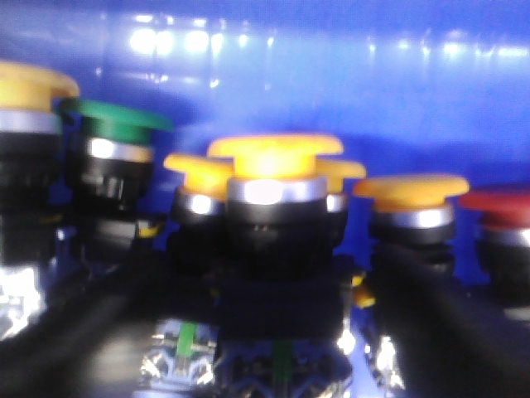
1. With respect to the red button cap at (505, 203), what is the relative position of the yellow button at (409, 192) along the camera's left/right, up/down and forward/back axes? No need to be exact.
left 3 centimetres / up 0 centimetres / back 0 centimetres
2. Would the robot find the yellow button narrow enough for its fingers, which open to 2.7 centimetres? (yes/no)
yes
